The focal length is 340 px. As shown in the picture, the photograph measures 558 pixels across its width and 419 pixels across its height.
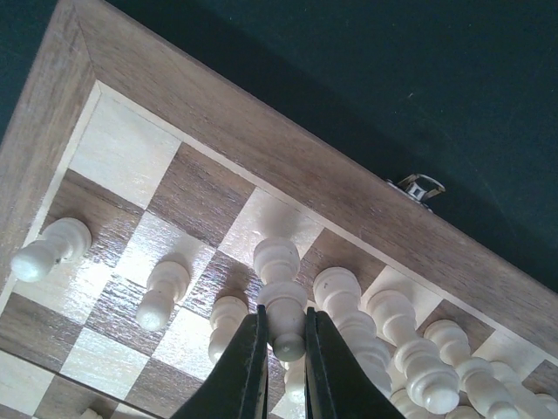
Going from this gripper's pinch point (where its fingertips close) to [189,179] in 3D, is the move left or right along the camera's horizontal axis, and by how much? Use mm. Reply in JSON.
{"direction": "left", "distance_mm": 34}

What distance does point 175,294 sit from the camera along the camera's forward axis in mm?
124

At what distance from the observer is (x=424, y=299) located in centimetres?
14.2

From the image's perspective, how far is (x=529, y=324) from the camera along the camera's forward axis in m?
0.147

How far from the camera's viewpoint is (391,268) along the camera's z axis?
13.7cm

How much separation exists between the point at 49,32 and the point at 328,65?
9.8 centimetres

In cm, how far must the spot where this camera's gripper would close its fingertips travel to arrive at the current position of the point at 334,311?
2.8

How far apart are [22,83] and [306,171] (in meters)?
0.119

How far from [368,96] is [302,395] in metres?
0.118

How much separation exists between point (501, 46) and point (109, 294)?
7.34 inches

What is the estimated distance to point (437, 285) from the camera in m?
0.140

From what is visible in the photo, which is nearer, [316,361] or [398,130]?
[316,361]

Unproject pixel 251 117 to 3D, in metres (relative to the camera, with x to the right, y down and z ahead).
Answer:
(-0.008, -0.032, 0.118)

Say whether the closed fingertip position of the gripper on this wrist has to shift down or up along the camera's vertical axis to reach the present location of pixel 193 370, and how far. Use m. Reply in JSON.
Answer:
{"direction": "down", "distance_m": 0.037}

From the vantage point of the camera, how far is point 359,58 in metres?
0.135

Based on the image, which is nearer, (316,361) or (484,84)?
(316,361)

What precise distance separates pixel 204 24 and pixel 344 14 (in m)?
0.054

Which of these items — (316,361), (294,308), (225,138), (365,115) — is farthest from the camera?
(365,115)

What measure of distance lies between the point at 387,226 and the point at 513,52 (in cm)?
8.7

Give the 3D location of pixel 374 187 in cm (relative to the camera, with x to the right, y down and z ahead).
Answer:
(3.7, -0.9, 12.7)

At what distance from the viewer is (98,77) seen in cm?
11.3

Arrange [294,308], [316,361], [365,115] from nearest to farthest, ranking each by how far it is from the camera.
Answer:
[316,361]
[294,308]
[365,115]

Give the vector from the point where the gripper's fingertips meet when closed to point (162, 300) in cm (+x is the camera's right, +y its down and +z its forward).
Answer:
(-4.0, -0.3, 1.7)

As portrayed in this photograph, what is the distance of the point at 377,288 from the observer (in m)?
0.140

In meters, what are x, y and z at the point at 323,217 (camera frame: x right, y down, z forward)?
(0.018, 0.003, 0.130)

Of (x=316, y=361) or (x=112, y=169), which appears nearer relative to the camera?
(x=316, y=361)

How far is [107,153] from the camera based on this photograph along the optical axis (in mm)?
120
